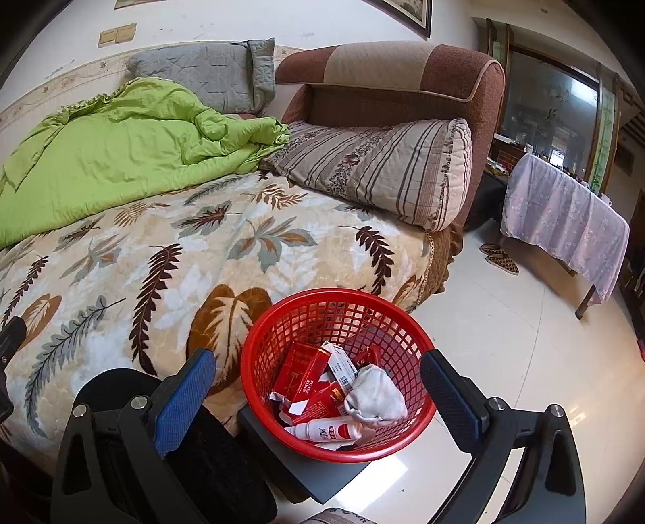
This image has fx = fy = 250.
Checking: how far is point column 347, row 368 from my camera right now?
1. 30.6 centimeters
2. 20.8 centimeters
1
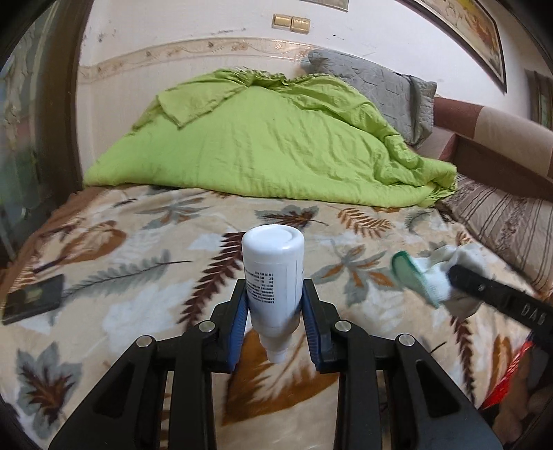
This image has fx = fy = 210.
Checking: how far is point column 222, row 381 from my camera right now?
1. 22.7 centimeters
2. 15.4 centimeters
2
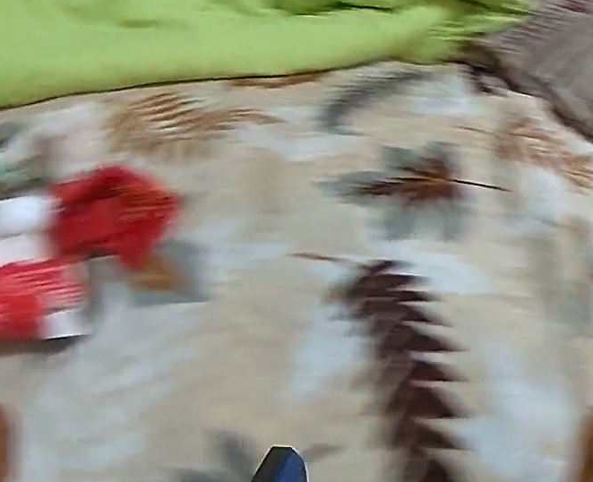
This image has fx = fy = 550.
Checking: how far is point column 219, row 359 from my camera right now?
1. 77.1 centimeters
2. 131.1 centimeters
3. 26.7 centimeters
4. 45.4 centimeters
3
